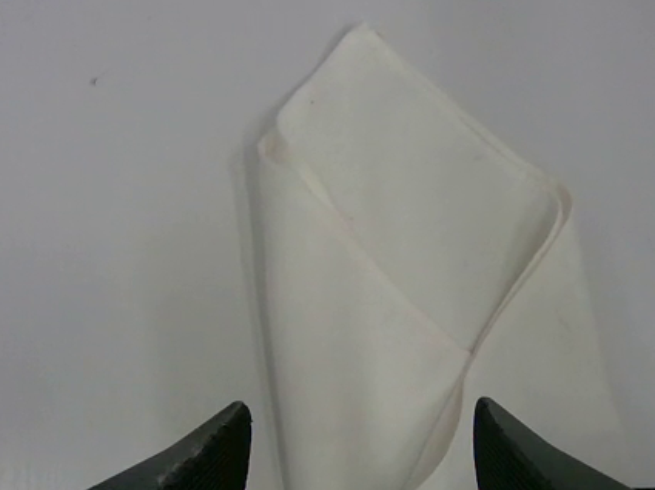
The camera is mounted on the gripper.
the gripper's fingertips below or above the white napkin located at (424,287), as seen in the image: below
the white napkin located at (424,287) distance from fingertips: 250 mm
